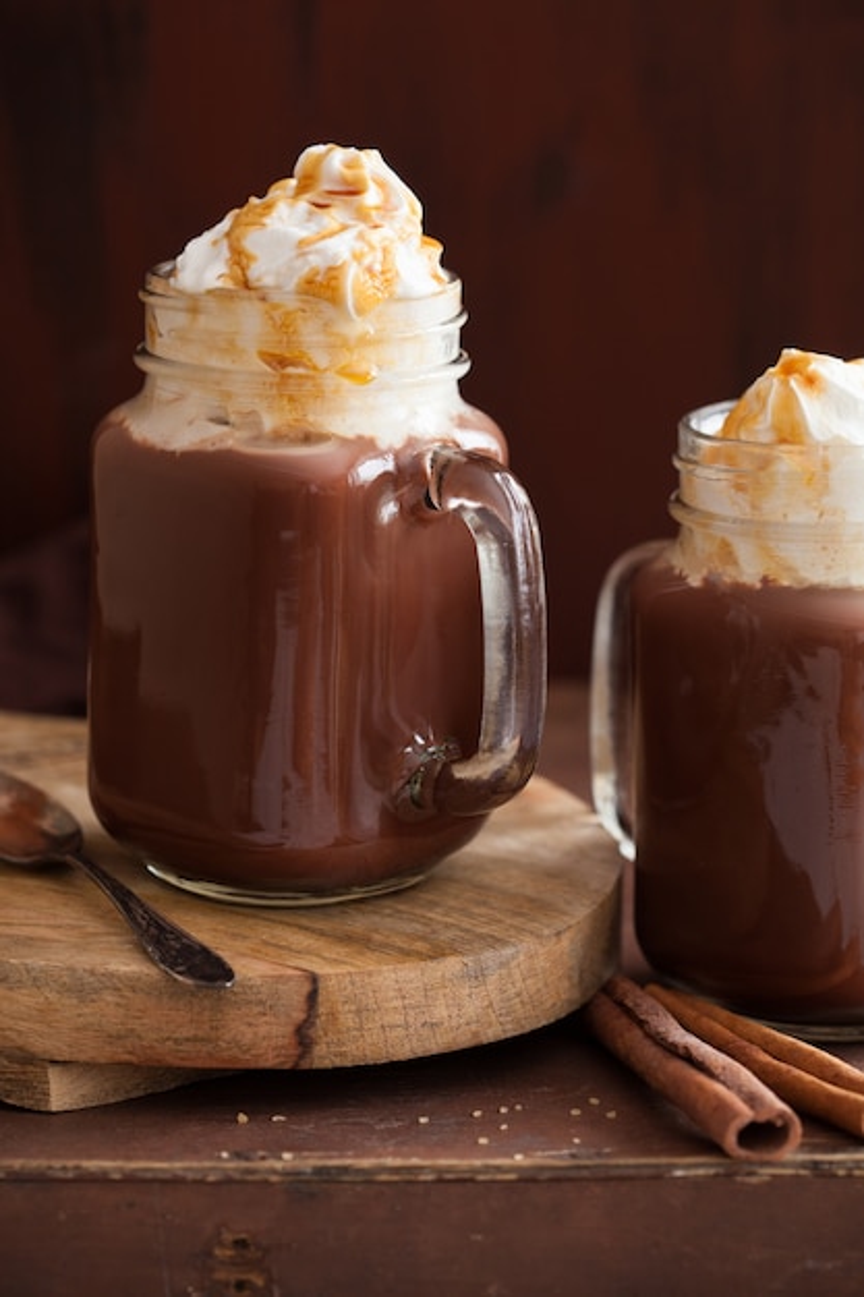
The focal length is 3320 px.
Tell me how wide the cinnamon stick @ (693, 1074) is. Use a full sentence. The cinnamon stick @ (693, 1074) has a width of 14 mm.
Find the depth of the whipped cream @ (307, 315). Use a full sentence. The range from the camera to the whipped cream @ (307, 315) is 681 mm.
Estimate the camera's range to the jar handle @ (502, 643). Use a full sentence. The distance from the camera to the jar handle @ (502, 643) is 702 mm.
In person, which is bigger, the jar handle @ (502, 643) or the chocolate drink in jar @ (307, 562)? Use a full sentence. Going by longest dimension, the larger of the jar handle @ (502, 643) and the chocolate drink in jar @ (307, 562) is the chocolate drink in jar.
